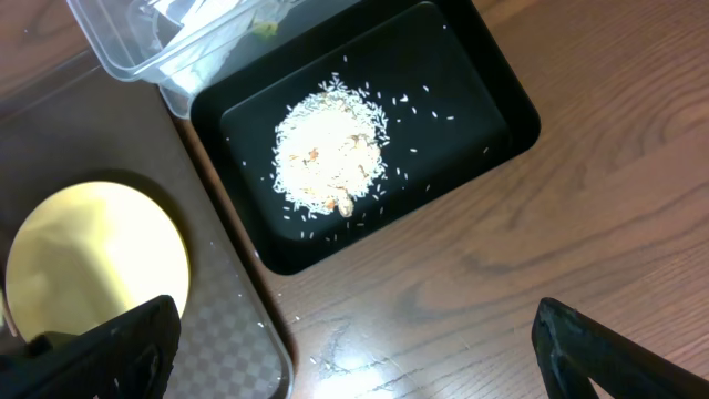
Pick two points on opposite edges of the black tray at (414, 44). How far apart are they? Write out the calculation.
Actual span ~ 27.7 cm
Edge pixels: (229, 191), (496, 47)
Span in pixels = sqrt((496 - 229)**2 + (191 - 47)**2) = 303 px
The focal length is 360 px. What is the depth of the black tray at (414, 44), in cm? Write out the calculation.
Distance = focal length * actual span / span in pixels = 360 * 27.7 / 303 = 32.9 cm
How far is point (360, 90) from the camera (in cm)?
35.2
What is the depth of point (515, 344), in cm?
33.4
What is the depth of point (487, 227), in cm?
34.0
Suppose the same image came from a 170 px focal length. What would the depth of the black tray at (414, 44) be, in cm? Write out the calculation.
Distance = focal length * actual span / span in pixels = 170 * 27.7 / 303 = 15.5 cm
